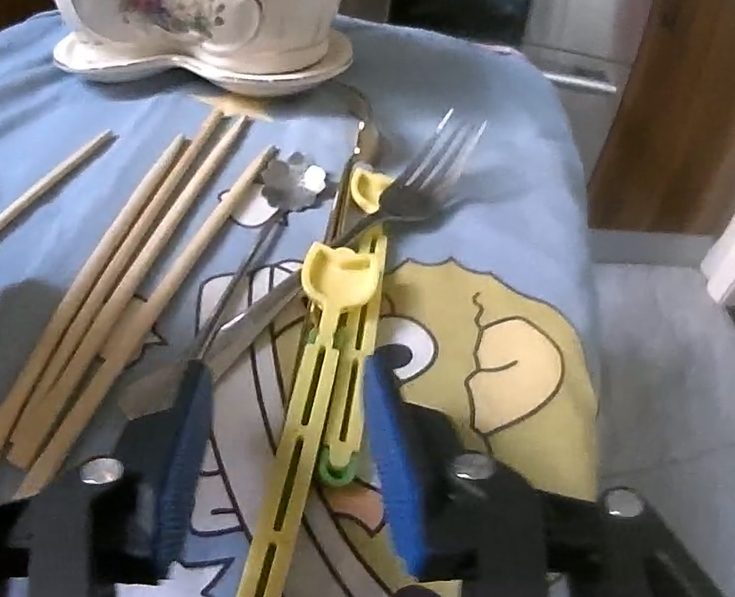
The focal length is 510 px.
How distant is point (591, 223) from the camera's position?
35.53 inches

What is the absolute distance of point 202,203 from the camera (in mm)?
201

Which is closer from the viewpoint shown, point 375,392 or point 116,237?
point 375,392

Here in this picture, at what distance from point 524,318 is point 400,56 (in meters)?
0.21

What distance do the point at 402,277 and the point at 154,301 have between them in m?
0.09

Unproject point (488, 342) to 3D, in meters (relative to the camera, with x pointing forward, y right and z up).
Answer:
(0.171, 0.041, -0.015)

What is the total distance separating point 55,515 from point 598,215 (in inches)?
38.28

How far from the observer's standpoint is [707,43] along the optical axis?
24.50 inches

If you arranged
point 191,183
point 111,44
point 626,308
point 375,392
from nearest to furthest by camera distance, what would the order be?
point 375,392, point 191,183, point 111,44, point 626,308

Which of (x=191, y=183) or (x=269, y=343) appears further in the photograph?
(x=191, y=183)

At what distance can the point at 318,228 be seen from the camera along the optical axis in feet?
0.65

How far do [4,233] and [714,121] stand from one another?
3.325 ft

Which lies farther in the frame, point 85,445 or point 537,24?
point 537,24

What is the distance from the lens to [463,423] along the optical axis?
149 millimetres

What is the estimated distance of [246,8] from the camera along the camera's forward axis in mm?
208

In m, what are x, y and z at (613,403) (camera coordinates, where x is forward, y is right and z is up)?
(0.792, 0.421, -0.184)

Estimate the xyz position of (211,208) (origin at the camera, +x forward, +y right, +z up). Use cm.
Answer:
(20.0, -6.3, 3.7)

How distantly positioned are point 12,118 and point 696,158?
3.336 ft

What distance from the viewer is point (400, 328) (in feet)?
0.56

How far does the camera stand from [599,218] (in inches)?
35.21

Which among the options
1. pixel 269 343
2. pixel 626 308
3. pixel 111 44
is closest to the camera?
pixel 269 343

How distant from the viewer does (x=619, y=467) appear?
2.350 ft

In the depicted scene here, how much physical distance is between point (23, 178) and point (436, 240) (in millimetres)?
190
